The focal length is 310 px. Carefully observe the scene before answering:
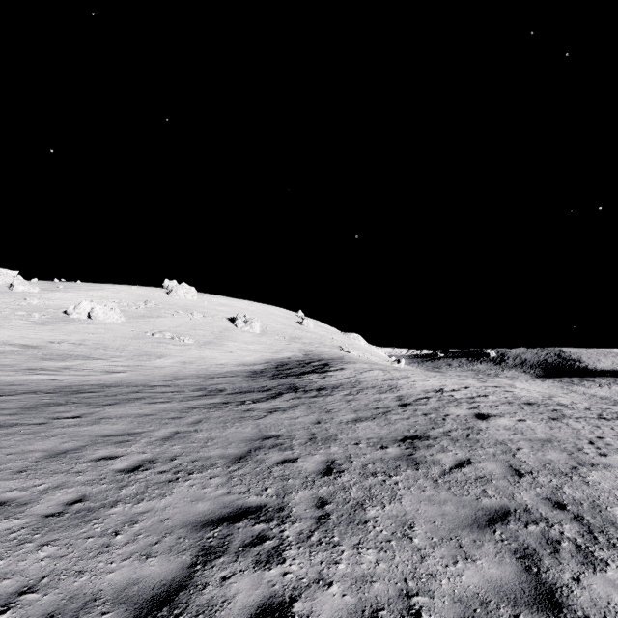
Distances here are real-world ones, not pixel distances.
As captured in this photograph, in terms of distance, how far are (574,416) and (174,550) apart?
15716 mm

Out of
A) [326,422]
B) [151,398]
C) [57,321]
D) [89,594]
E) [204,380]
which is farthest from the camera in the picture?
[57,321]

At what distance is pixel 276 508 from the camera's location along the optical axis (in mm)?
5094

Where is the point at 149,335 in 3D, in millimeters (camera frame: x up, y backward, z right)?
(-3658, -42562, -22013)

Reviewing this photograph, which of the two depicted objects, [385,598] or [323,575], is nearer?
[385,598]

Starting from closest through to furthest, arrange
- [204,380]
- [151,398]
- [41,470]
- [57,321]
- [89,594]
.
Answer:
1. [89,594]
2. [41,470]
3. [151,398]
4. [204,380]
5. [57,321]

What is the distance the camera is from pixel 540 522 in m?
4.82

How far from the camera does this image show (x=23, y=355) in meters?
26.1

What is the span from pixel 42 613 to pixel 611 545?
6.96m

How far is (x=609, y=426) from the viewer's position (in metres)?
11.6

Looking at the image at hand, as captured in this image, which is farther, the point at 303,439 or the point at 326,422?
the point at 326,422

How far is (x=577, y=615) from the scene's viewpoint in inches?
125

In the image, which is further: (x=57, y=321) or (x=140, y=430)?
(x=57, y=321)

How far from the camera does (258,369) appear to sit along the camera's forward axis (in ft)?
107

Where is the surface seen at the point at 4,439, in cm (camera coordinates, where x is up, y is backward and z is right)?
(-334, -789, -778)

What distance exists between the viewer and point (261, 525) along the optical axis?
4598 millimetres

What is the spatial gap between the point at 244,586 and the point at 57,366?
28.5 metres

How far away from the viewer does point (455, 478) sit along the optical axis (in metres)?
6.38

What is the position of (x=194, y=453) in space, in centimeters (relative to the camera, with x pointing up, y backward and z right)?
(-354, -758, -281)

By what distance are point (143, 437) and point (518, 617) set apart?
28.7ft

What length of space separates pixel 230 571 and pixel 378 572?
177 cm

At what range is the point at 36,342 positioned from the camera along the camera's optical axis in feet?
101

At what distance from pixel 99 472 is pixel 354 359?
3838cm
